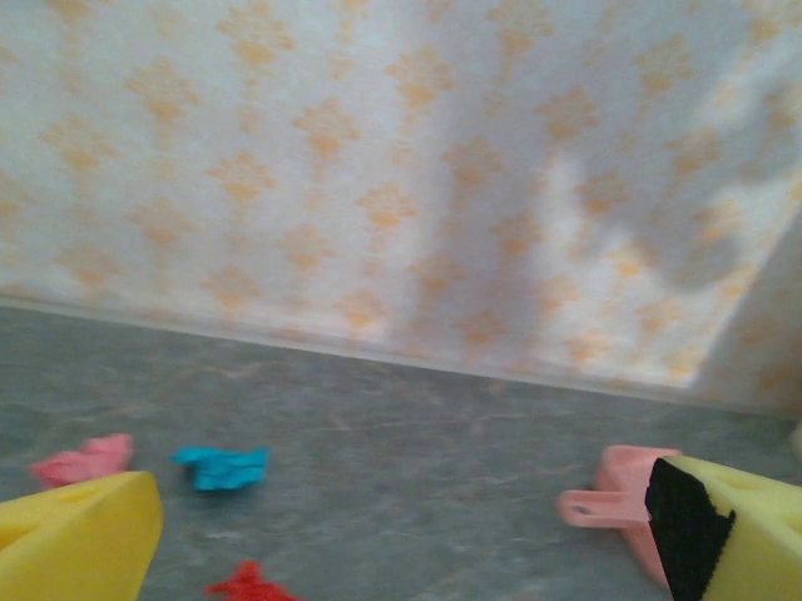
which direction in depth does the red scrap at pixel (248, 584) travel to get to the pink dustpan at pixel (627, 482): farther from the camera or closer to it?
=> Farther
Looking at the image, are the gripper's fingertips to the left or to the right of the red scrap at pixel (248, 584)?
=> Right
To get to the red scrap at pixel (248, 584), what vertical direction in the photo does the pink dustpan at pixel (627, 482) need to move in?
=> Down
